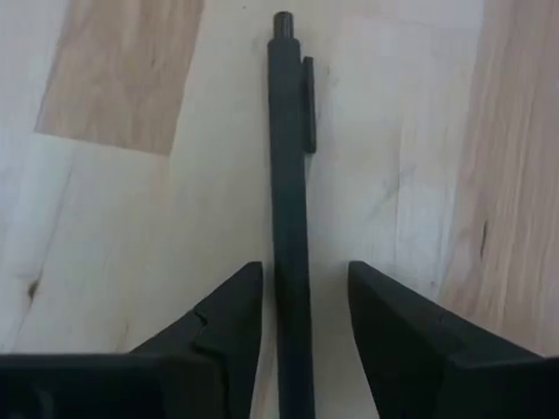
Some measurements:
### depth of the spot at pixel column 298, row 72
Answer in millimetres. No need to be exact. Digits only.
109

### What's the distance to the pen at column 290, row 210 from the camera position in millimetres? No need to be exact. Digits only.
106

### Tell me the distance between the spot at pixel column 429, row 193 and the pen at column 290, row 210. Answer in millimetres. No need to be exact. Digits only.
41

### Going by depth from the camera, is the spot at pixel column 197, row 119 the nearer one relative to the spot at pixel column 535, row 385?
no

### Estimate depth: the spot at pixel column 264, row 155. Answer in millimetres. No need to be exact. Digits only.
114

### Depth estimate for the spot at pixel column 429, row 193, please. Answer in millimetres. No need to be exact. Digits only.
110

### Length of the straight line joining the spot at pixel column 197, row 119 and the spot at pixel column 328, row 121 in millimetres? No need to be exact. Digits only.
40

